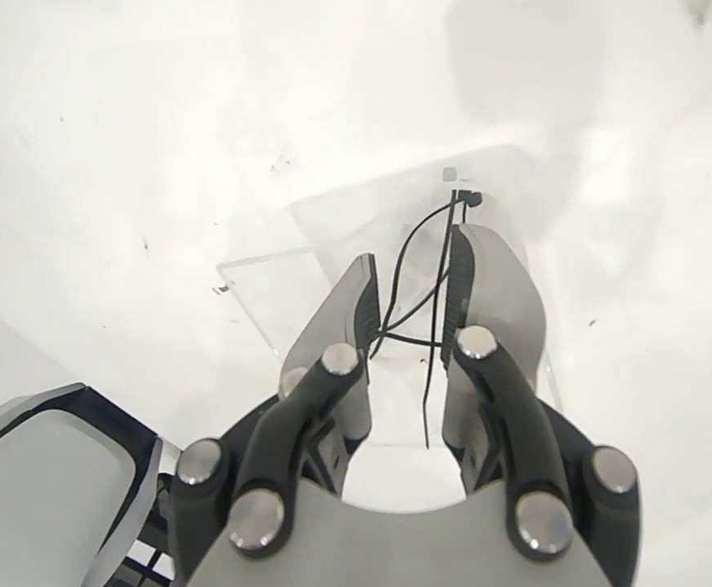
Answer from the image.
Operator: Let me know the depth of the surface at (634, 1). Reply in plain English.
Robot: The surface at (634, 1) is at a depth of 0.079 m.
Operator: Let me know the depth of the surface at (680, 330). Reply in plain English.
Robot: The surface at (680, 330) is at a depth of 0.126 m.
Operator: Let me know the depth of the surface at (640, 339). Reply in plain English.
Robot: The surface at (640, 339) is at a depth of 0.134 m.
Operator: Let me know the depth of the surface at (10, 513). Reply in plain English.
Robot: The surface at (10, 513) is at a depth of 0.400 m.
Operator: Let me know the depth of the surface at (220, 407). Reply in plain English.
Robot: The surface at (220, 407) is at a depth of 0.274 m.
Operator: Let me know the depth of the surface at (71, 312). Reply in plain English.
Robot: The surface at (71, 312) is at a depth of 0.268 m.
